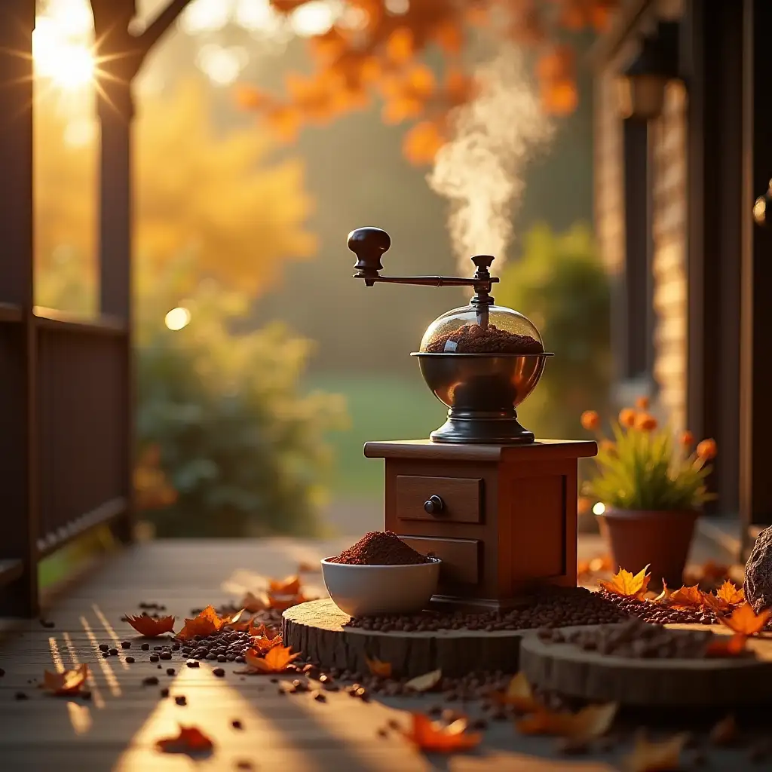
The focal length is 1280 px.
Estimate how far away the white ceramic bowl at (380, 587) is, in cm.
291.2
